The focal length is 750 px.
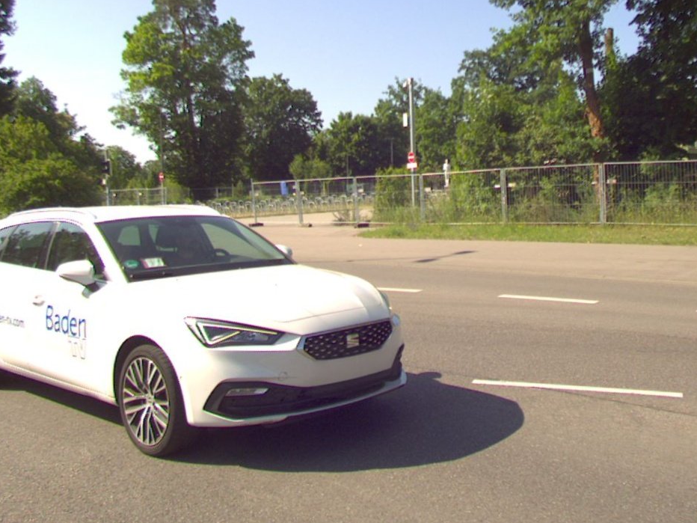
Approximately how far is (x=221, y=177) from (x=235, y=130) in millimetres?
4721

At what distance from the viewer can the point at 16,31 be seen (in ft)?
188

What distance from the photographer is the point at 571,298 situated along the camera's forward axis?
1097 cm

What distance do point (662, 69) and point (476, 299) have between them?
1674 cm

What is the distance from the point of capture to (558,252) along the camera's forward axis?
1767cm

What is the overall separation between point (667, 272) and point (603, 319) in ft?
17.8

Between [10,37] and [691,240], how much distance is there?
54.5 metres

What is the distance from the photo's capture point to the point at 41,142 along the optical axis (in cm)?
4804

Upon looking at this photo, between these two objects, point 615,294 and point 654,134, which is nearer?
point 615,294

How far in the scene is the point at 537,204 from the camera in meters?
24.7

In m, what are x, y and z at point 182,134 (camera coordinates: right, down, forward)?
(-15.56, -11.70, 70.17)

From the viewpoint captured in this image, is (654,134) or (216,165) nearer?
(654,134)

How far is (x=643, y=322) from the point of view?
879 centimetres

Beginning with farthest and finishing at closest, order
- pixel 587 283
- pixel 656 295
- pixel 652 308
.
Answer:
pixel 587 283, pixel 656 295, pixel 652 308

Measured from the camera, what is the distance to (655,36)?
25251 mm

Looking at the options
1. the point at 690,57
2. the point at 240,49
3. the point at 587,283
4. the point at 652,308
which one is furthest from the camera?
the point at 240,49

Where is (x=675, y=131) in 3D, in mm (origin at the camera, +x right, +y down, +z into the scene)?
(11267, -4344, 24882)

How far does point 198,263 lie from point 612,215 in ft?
62.8

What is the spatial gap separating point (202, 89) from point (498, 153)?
5068 cm

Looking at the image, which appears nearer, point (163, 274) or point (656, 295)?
point (163, 274)

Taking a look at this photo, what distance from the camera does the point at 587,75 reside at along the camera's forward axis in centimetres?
2469

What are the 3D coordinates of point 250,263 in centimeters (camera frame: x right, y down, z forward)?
(-80, 1, 622)

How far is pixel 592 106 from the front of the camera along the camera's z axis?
80.7 ft
